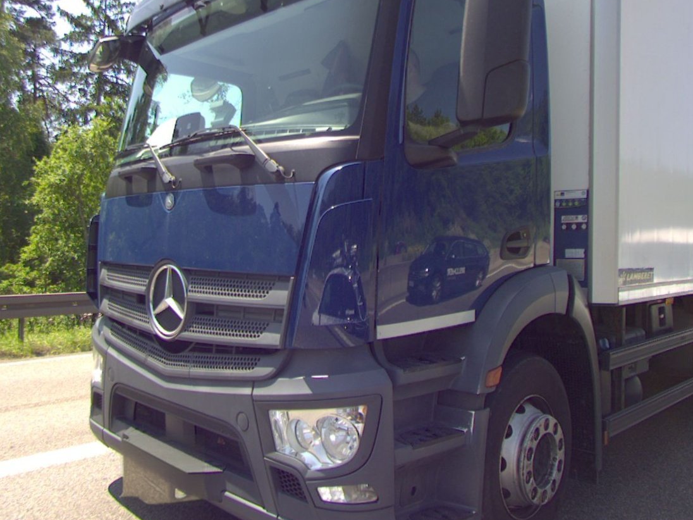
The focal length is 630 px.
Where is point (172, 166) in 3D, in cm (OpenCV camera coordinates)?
(-90, -47, 316)

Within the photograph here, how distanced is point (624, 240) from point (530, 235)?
0.70 metres

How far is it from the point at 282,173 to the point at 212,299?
0.71 m

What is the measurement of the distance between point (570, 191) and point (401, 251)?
176 cm

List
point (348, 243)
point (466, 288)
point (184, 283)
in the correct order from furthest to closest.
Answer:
point (184, 283), point (466, 288), point (348, 243)

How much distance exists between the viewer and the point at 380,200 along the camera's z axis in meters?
2.48

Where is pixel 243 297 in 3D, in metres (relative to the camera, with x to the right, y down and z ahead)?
(-0.49, 0.17, 2.93)

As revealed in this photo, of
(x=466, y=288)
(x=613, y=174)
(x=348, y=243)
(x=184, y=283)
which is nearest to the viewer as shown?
(x=348, y=243)

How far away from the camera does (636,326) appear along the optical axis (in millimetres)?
4348

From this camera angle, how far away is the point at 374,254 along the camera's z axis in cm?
244

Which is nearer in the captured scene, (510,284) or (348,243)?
(348,243)

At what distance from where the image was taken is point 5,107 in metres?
24.8

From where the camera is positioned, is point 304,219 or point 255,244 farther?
point 255,244

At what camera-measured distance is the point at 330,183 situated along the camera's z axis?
2544mm

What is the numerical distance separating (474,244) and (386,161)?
0.62 meters

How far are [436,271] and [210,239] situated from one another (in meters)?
1.04

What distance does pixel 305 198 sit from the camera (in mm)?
2594

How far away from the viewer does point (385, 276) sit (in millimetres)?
2471

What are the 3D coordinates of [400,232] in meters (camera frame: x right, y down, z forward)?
(0.21, -0.11, 2.59)

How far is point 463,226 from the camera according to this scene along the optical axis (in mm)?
2814

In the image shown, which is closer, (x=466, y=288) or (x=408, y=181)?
(x=408, y=181)

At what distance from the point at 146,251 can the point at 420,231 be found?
1.52 meters

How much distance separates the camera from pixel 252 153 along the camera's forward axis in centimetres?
273
